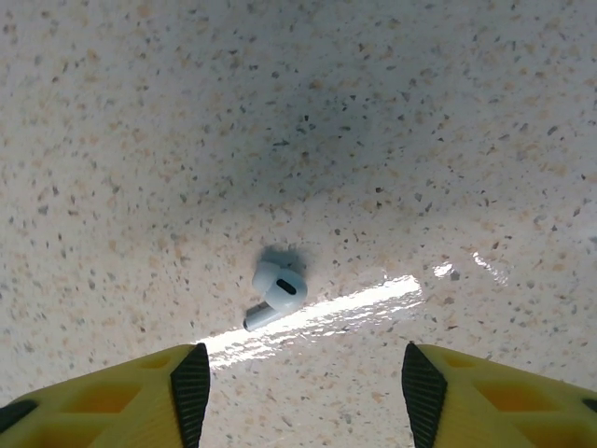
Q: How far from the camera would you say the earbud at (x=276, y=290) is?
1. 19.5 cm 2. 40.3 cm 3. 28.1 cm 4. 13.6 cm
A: 4
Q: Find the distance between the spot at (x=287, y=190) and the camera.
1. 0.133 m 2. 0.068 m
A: 1
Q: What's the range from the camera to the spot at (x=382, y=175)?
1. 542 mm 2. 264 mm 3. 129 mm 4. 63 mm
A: 3
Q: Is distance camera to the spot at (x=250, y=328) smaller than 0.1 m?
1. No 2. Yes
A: 1
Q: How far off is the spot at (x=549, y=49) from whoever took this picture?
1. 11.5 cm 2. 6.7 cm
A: 1
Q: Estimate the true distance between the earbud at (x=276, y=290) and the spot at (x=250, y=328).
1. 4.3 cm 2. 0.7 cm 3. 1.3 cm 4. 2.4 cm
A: 4
